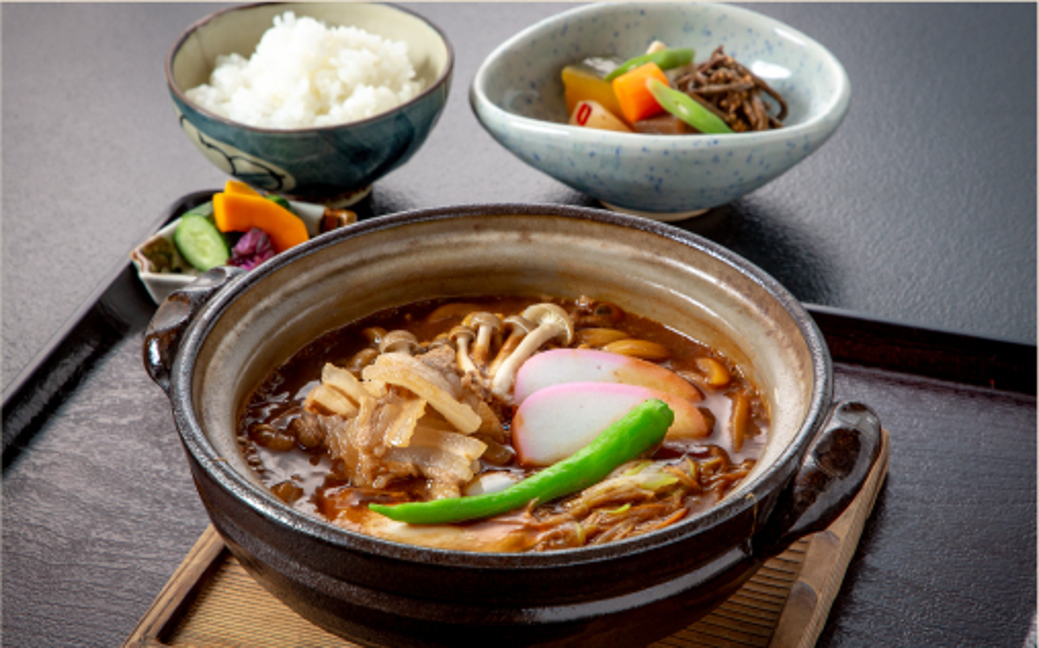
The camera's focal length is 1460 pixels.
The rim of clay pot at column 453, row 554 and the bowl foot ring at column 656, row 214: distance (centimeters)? 30.8cm
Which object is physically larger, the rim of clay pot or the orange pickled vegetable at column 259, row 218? The rim of clay pot
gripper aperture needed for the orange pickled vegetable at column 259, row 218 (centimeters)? 1.5cm
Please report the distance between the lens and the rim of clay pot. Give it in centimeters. 37.9cm
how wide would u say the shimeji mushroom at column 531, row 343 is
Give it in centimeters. 1.3cm
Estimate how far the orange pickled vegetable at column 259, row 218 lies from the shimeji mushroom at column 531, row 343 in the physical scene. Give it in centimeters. 19.5cm
